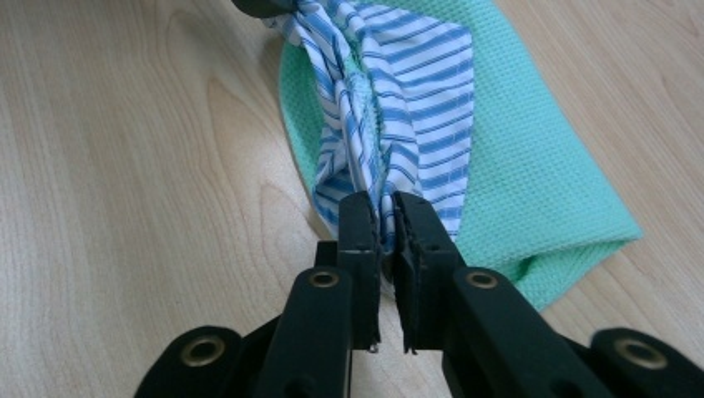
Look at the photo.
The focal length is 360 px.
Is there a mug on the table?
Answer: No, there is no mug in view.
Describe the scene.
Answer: A black gripper reaches in from the bottom of the view and pinches a blue and white striped fabric. Under it is a textured mint-green cloth, lying on a light wood-grain surface. Part of another dark object touches the striped fabric at the top edge.
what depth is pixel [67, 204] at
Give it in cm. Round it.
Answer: 13 centimetres.
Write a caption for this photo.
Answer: A black gripper pinches striped fabric above a mint-green cloth on a wood-grain surface.
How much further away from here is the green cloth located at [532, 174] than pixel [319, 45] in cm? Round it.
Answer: 3 centimetres.
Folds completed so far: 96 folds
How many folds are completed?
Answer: 96 folds
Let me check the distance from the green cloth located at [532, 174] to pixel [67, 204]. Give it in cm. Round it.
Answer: 18 centimetres.
